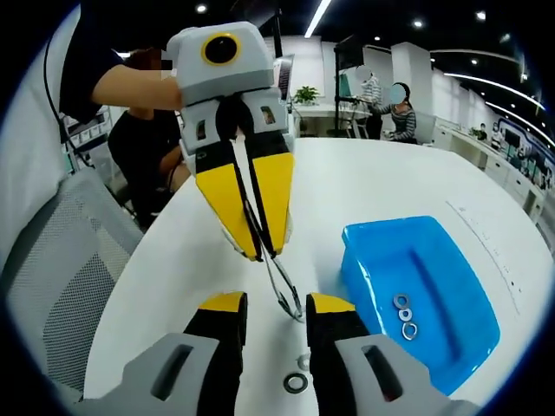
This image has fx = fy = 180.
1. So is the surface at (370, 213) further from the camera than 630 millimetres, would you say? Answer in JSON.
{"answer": false}
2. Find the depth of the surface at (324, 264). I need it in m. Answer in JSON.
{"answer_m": 0.187}
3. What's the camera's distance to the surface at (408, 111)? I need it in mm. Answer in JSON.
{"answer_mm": 1277}
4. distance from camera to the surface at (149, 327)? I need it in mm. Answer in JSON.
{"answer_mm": 121}
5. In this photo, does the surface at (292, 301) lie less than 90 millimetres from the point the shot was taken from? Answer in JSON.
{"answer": false}
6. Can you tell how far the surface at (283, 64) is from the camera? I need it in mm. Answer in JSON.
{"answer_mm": 604}
